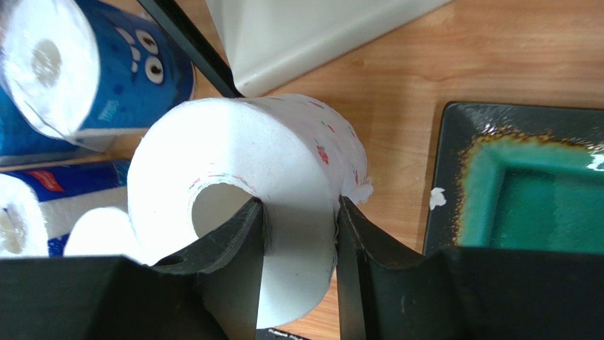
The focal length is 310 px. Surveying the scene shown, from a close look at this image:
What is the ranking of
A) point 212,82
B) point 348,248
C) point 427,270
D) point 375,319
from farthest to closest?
point 212,82 > point 348,248 > point 375,319 > point 427,270

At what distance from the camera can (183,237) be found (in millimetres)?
144

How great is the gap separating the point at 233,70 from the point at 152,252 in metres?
0.167

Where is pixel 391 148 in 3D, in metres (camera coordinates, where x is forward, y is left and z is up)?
(0.245, -0.075, 0.017)

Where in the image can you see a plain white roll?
(284, 149)

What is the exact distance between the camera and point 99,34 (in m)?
0.211

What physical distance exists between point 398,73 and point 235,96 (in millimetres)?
143

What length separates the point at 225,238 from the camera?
9.2cm

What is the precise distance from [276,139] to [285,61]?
0.140 meters

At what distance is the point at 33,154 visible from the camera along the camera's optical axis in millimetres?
282

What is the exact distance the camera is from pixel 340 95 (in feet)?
0.833

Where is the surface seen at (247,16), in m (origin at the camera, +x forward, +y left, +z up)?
(0.246, 0.041, 0.124)

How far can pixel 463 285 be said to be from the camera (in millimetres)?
32

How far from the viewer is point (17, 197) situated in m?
0.245

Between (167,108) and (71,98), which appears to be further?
(167,108)

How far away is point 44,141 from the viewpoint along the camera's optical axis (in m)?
0.280

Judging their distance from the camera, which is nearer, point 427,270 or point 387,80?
point 427,270

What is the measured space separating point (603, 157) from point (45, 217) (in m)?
0.395

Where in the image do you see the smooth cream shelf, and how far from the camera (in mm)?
[305, 35], 234 mm
